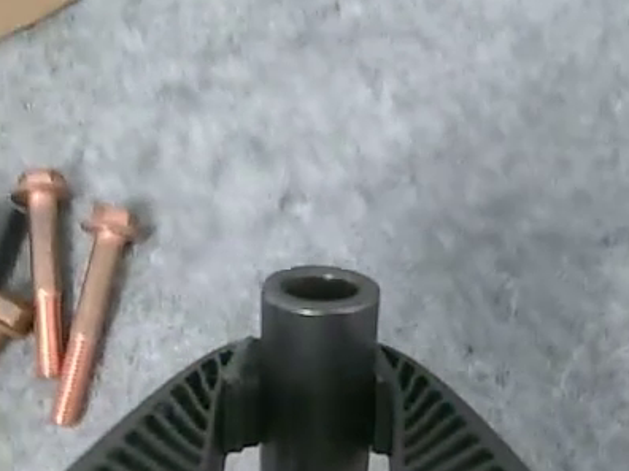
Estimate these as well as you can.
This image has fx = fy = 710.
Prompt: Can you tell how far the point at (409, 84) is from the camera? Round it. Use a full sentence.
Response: Relative to the camera, the point at (409, 84) sits at a depth of 27 centimeters.

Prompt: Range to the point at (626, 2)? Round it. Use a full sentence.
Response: In camera coordinates, the point at (626, 2) has a depth of 26 centimeters.

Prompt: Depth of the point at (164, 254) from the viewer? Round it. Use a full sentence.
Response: The z-distance from the camera to the point at (164, 254) is 26 centimeters.

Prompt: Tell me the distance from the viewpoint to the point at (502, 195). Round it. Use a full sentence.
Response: The point at (502, 195) has a depth from the camera of 24 centimeters.

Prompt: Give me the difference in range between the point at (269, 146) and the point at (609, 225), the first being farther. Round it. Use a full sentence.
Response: Seen from the camera, the point at (269, 146) lies further off than the point at (609, 225) by about 4 centimeters.

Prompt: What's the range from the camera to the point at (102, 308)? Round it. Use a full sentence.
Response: The distance from the camera to the point at (102, 308) is 25 centimeters.

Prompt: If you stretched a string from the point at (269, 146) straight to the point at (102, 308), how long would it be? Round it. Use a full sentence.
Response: The direct distance between the point at (269, 146) and the point at (102, 308) works out to 8 centimeters.

